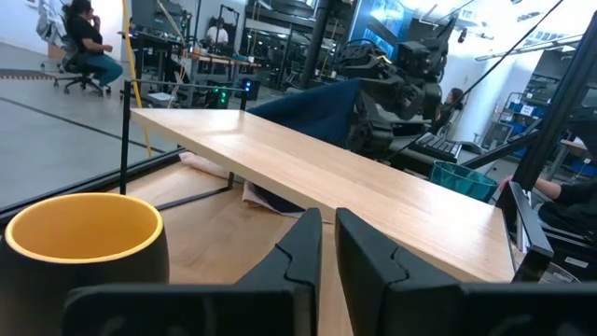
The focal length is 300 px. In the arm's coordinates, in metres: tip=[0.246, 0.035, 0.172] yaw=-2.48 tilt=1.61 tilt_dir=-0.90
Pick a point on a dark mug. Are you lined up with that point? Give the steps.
Dark mug: pixel (84, 239)
Going straight down, the gripper lands at: (294, 330)
Gap right in the image: about -0.156 m
Gap up in the image: about 0.105 m
Image right, in the arm's axes = (cos(yaw), sin(yaw)) = (cos(-2.48), sin(-2.48)) = (-0.789, -0.614)
Image up, in the arm's axes = (-sin(yaw), cos(yaw)) = (0.614, -0.789)
Move = gap right * image right + gap up * image up = -0.156 * (-0.789, -0.614) + 0.105 * (0.614, -0.789) = (0.188, 0.013) m
New position = tip + move = (0.246, 0.035) + (0.188, 0.013) = (0.434, 0.048) m
Length of the move = sqrt(0.188^2 + 0.013^2) = 0.188 m
Lined up (within 0.02 m)? 0.188 >= 0.02, so no
